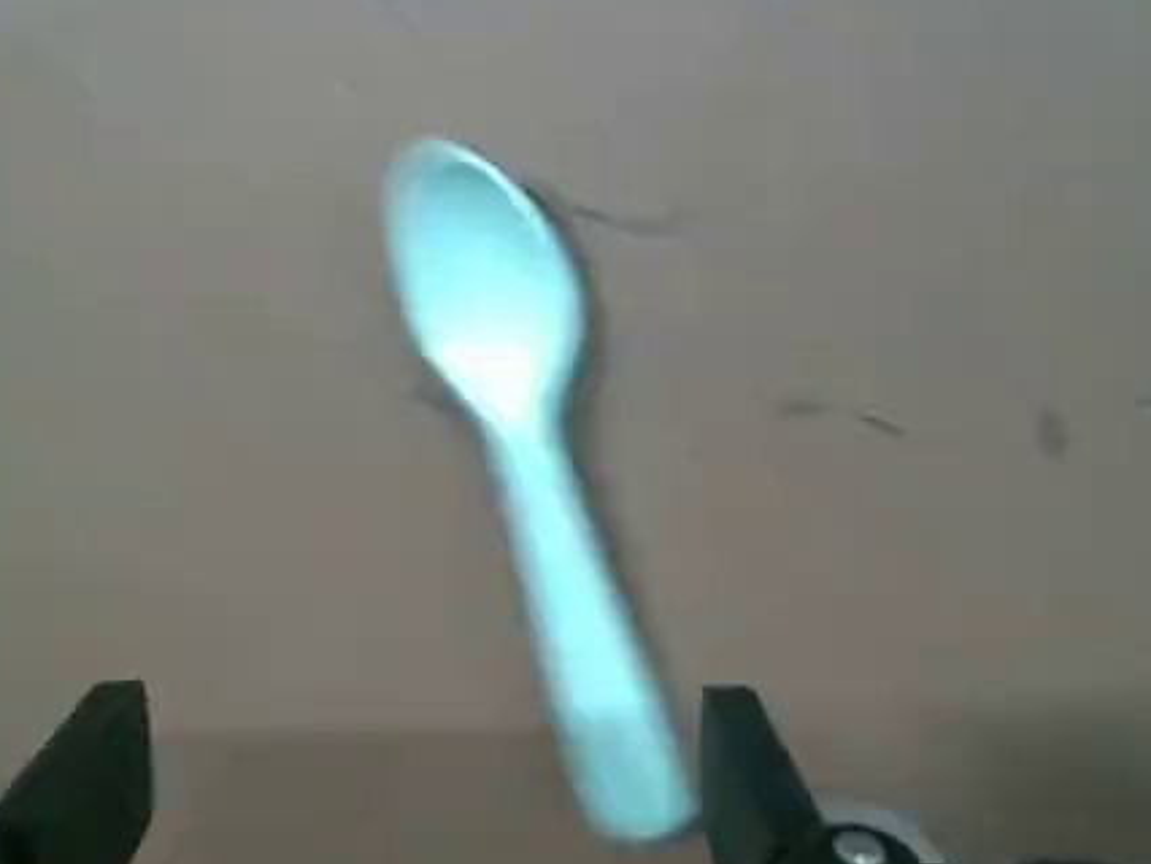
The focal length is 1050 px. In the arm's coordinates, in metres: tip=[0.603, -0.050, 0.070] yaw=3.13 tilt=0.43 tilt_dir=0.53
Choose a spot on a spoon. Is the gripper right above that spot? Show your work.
Spoon: pixel (530, 457)
Spot straight below the gripper: (569, 502)
Offset right in the picture ≈ -0.008 m
Offset up in the picture ≈ 0.009 m
Picture right, in the arm's axes = (cos(yaw), sin(yaw)) = (cos(3.13), sin(3.13)) = (-1.000, 0.012)
Picture up, in the arm's axes = (-sin(yaw), cos(yaw)) = (-0.012, -1.000)
Move = offset right × picture right + offset up × picture up = -0.008 × (-1.000, 0.012) + 0.009 × (-0.012, -1.000) = (0.008, -0.009) m
Target = tip + move = (0.603, -0.050) + (0.008, -0.009) = (0.611, -0.059) m
Distance to move = √(0.008² + (-0.009)²) = 0.012 m
Lined up (within 0.02 m)? 0.012 < 0.02, so yes
